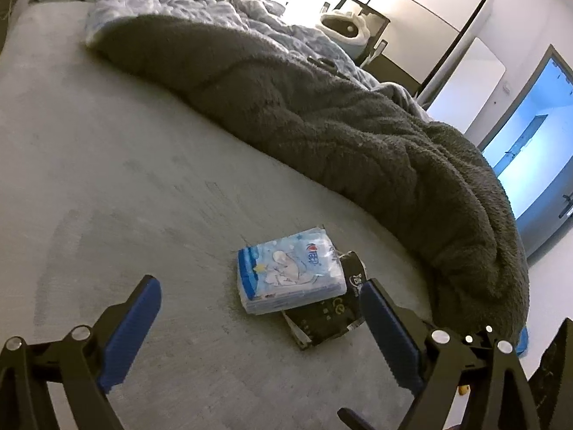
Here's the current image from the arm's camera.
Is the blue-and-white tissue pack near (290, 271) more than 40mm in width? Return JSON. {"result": true}
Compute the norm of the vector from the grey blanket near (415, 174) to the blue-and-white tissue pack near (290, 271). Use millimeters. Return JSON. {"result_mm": 235}
